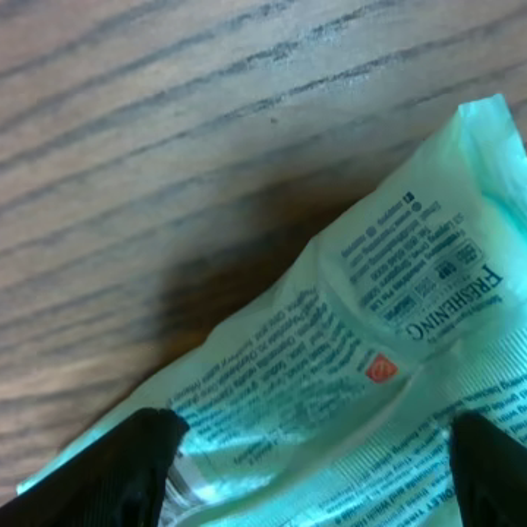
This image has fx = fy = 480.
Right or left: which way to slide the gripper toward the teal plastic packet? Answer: right
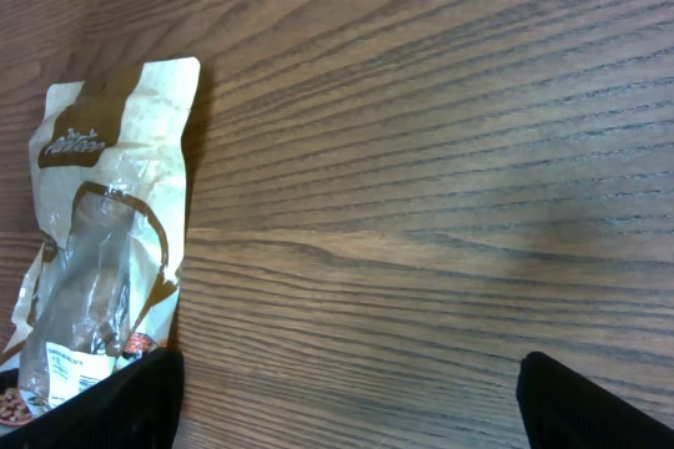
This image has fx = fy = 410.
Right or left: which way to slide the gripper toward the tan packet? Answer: left
